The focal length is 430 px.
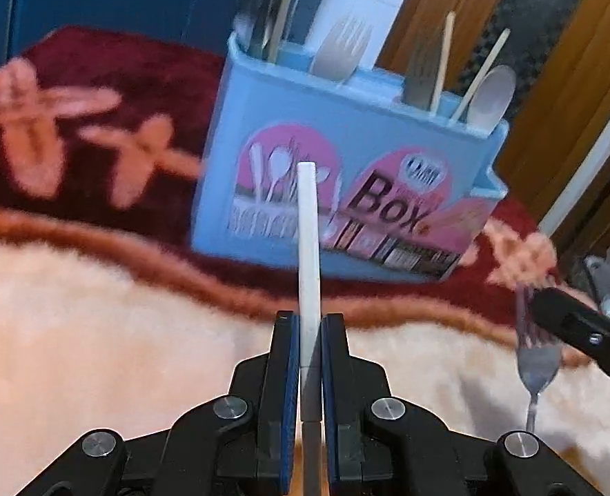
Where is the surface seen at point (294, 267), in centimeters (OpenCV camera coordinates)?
(-0.6, 1.1, 25.0)

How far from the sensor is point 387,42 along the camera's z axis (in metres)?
1.381

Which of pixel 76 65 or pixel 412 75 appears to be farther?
pixel 76 65

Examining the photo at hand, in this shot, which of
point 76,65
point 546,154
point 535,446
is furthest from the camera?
point 546,154

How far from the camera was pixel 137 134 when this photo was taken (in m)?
0.288

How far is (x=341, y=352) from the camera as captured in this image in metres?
0.101

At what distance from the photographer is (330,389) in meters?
0.089

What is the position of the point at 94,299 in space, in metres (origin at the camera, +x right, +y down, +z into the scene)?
(-0.098, 0.025, 0.181)

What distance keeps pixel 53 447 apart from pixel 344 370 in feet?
0.392

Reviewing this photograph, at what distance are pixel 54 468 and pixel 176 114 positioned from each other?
1.027ft

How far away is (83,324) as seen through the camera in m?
0.170

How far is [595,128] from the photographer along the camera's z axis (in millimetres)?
1232

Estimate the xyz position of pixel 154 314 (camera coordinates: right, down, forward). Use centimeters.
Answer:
(-7.0, 3.2, 19.0)

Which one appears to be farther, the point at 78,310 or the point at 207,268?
the point at 207,268

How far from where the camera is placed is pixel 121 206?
9.26 inches

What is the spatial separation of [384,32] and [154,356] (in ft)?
5.055

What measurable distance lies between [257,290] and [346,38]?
15.1 cm

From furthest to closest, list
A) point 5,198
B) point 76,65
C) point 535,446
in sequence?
point 76,65 → point 5,198 → point 535,446

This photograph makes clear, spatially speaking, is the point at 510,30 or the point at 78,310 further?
the point at 510,30

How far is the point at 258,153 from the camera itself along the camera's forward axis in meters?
0.202

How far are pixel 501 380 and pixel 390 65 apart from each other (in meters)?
1.374

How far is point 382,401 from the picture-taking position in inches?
3.21

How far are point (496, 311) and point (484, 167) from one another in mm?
105
